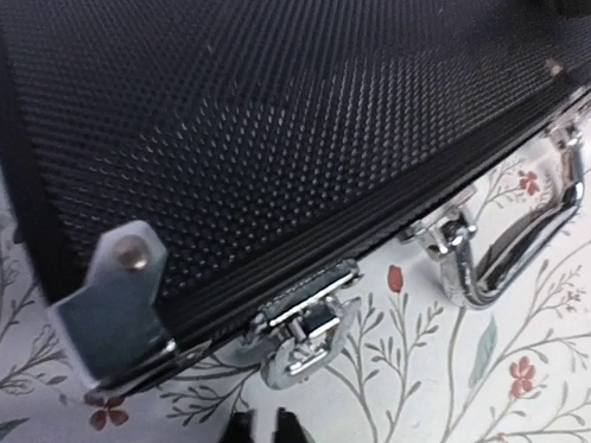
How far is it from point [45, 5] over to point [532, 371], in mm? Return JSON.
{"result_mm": 199}
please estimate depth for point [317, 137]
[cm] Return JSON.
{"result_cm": 7.5}
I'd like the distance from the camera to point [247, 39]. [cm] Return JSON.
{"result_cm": 8.2}
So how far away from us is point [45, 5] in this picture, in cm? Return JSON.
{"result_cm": 7.6}
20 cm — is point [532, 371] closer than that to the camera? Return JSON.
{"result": true}
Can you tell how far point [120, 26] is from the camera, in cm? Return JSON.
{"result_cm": 7.7}
